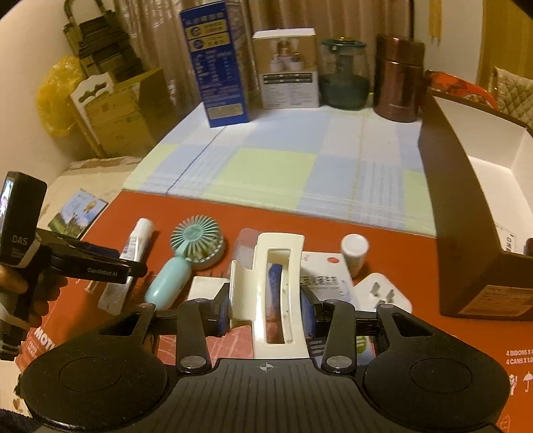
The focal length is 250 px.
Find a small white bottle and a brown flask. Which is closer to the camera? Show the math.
Small white bottle: pixel (355, 250), depth ≈ 22.9 cm
Brown flask: pixel (398, 80), depth ≈ 39.2 cm
Depths: 22.9 < 39.2
Closer to the camera: small white bottle
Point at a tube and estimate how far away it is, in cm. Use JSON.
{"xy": [133, 253], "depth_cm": 30.0}
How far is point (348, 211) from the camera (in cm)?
31.7
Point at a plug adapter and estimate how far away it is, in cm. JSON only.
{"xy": [383, 293], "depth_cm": 21.2}
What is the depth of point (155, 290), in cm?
24.8
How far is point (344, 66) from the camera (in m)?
0.431
